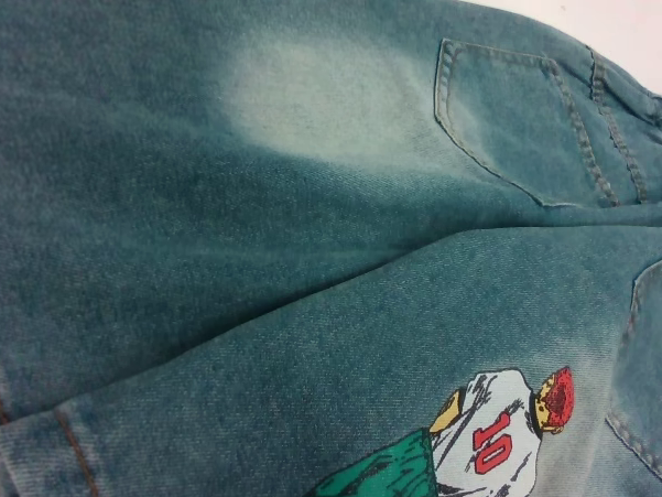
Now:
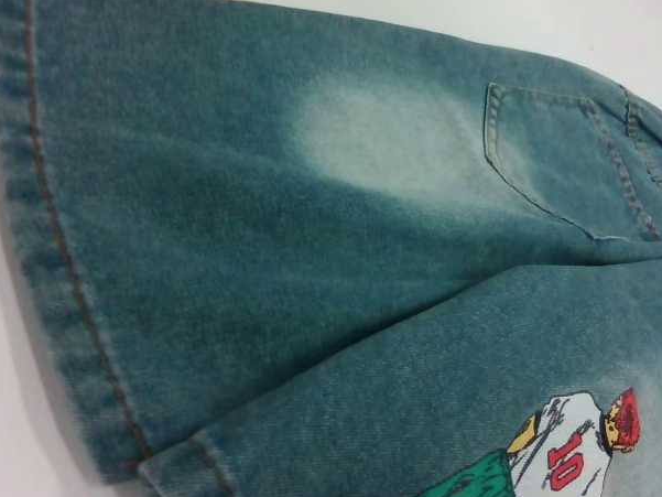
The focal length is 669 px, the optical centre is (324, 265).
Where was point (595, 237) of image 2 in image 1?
[544, 203]
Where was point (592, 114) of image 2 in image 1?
[553, 75]
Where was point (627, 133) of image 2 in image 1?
[591, 97]
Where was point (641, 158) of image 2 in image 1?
[604, 122]
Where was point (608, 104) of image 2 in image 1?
[572, 65]
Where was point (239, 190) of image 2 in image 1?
[150, 154]
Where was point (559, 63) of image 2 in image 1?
[520, 18]
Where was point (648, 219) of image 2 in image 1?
[606, 186]
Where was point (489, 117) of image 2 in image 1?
[441, 75]
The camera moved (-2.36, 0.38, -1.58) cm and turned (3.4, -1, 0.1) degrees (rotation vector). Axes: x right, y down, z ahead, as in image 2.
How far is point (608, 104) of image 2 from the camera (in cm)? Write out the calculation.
Match in image 1: (572, 65)
Lens distortion: small
With the camera's turn undone = (572, 65) rotated by (-3.4, 1, -0.1) degrees = (581, 106)
Shift in x = 581 − 608 = -27 px
Pixels from centre = 581 − 324 = 257 px
Depth = (focal length × move right − pixels from centre × move ahead) / shift = (669 × (-2.36) − 257 × (-1.58)) / (-27) = (-1578.84 − (-406.06)) / (-27) = -1172.78 / (-27) = 43.4 cm
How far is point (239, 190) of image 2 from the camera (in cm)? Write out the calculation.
Match in image 1: (150, 154)
Lens distortion: small
With the camera's turn undone = (150, 154) rotated by (-3.4, 1, -0.1) degrees = (164, 195)
Shift in x = 164 − 239 = -75 px
Pixels from centre = 164 − 324 = -160 px
Depth = (focal length × move right − pixels from centre × move ahead) / shift = (669 × (-2.36) − (-160) × (-1.58)) / (-75) = (-1578.84 − 252.8) / (-75) = -1831.64 / (-75) = 24.4 cm
